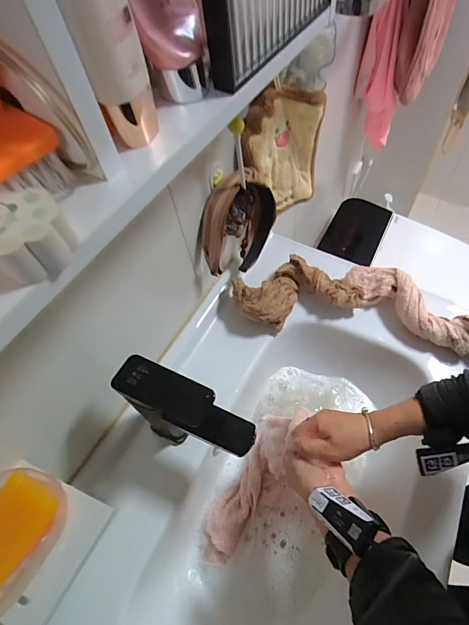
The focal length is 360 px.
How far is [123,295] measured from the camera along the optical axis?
0.549m

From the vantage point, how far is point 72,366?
0.515 meters

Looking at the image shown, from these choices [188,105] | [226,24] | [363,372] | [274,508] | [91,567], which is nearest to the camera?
[226,24]

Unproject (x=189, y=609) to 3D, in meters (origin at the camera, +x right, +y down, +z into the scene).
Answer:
(-0.051, 0.393, 0.489)

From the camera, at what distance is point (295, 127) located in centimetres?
57.5

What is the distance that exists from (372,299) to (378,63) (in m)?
0.742

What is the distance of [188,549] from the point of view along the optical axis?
1.787 ft

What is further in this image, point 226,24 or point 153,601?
point 153,601

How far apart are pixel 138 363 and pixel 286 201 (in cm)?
41.8

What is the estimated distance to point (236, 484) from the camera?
0.576m

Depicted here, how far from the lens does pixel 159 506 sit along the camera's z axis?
50.3 centimetres

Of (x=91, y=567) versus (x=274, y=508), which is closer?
(x=91, y=567)

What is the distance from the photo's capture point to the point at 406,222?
3.964 ft

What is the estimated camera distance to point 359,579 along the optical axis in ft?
0.985

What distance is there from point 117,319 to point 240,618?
17.30 inches

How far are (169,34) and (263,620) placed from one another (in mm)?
646

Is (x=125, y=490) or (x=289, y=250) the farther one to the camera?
(x=289, y=250)

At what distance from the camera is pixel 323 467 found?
1.404 ft

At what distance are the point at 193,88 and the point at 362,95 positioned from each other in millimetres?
947

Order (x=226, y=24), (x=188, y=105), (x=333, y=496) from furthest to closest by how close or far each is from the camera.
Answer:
1. (x=333, y=496)
2. (x=188, y=105)
3. (x=226, y=24)

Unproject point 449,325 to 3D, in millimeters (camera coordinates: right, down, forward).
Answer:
(353, 21, 529)

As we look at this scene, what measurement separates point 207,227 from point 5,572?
1.381 ft

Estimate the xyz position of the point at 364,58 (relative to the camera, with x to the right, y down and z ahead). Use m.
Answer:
(0.340, -0.640, 0.884)
